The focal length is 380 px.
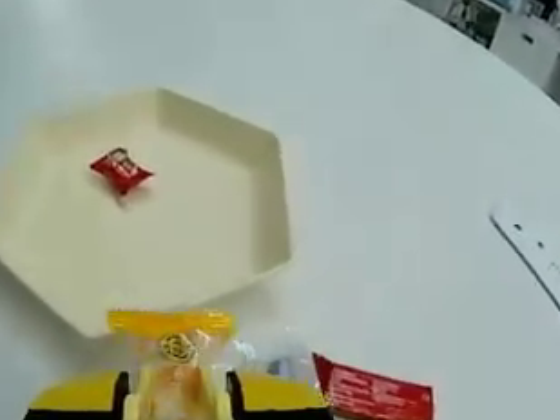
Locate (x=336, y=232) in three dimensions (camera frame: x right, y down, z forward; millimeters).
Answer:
(42, 16, 281)

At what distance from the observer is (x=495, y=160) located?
0.419m

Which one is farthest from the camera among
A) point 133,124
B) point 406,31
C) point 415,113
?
point 406,31

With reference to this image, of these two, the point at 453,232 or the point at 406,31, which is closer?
the point at 453,232

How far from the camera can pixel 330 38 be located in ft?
1.837

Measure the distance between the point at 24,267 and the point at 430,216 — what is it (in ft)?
1.032

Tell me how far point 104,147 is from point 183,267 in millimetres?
132

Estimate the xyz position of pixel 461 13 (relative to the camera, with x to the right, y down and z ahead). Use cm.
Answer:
(144.2, -139.6, 236.1)

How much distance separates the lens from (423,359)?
225 mm

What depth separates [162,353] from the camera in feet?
0.423

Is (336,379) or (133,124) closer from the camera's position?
(336,379)

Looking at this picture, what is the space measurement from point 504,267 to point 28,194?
39.2 centimetres

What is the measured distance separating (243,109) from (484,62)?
2.089 ft

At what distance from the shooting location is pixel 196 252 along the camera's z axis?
235 mm

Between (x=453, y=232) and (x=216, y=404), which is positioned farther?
(x=453, y=232)

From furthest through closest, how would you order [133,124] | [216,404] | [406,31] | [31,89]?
1. [406,31]
2. [31,89]
3. [133,124]
4. [216,404]

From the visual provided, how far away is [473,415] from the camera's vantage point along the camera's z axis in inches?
7.98

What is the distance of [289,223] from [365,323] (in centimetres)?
8.1

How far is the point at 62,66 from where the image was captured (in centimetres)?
37.2

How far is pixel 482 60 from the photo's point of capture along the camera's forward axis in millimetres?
715

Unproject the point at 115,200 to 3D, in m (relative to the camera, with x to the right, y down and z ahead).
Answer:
(-0.114, -0.007, 0.250)

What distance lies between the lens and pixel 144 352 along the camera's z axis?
13.0 cm

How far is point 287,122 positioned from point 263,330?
0.708 ft
